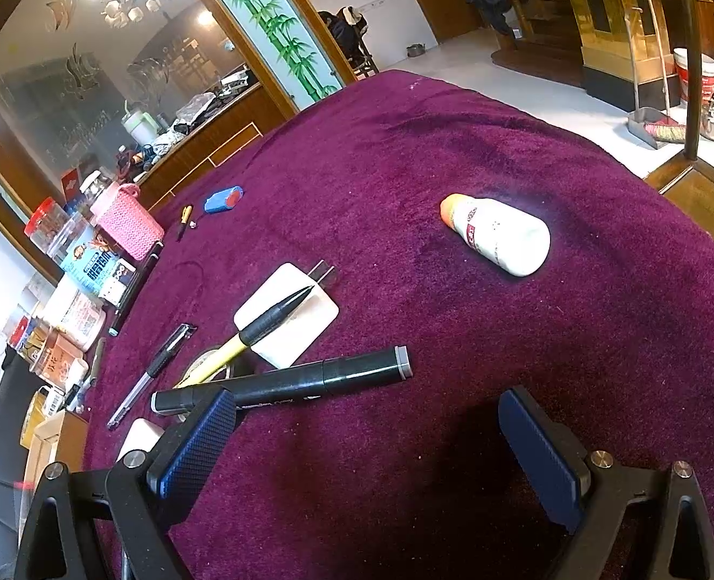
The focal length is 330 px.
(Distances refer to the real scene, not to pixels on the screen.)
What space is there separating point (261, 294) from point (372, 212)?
0.100 metres

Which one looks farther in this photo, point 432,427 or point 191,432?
point 432,427

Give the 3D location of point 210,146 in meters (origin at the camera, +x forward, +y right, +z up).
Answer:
(1.042, -0.535, 0.520)

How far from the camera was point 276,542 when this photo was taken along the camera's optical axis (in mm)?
114

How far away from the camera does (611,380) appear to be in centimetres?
9.2

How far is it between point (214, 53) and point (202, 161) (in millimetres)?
450

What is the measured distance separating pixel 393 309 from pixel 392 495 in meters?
0.091

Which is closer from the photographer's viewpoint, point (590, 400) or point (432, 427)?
point (590, 400)

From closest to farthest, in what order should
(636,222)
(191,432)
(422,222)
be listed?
(191,432), (636,222), (422,222)

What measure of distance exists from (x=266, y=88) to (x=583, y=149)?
112.3cm

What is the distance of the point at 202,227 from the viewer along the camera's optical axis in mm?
425

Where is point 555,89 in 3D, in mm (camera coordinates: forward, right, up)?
(1633, 1321, 1359)

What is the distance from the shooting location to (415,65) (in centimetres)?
321.5

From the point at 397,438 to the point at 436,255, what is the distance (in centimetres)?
9.9

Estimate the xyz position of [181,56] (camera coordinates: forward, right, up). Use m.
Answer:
(0.912, -0.687, 0.903)

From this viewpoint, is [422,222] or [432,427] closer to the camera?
[432,427]

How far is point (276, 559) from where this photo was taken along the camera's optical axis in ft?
0.352

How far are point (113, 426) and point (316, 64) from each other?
1317 millimetres

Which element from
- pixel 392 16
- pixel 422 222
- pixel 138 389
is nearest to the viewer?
pixel 422 222

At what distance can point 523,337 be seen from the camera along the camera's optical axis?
124 millimetres

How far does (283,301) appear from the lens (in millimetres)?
163

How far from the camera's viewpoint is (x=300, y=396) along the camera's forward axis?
142mm

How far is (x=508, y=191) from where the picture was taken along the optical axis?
0.179 meters
